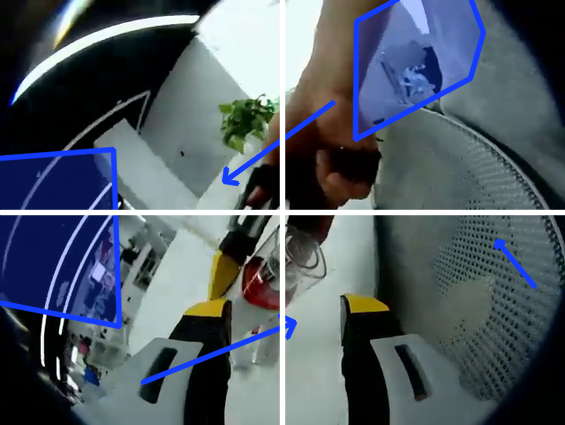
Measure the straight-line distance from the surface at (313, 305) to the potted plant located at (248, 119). About 99.1 cm
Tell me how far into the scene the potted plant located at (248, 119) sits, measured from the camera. About 94.1 cm
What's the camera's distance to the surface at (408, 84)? About 94.6 cm
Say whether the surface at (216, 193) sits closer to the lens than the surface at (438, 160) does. Nope
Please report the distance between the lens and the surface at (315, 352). About 17.6 cm
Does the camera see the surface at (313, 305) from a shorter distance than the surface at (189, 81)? Yep
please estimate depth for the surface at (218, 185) About 114.4 cm
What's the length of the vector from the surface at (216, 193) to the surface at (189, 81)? About 225.9 cm
